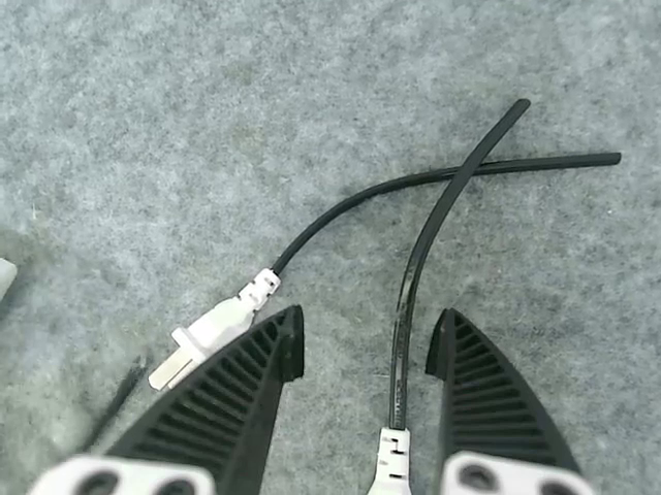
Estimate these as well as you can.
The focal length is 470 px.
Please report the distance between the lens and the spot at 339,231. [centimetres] Around 16.9 cm.
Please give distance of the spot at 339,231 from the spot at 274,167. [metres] Roughly 0.035 m in a straight line.
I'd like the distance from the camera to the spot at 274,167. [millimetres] It's 176 mm away.
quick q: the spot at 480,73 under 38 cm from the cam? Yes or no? yes
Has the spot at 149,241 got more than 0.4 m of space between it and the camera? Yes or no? no
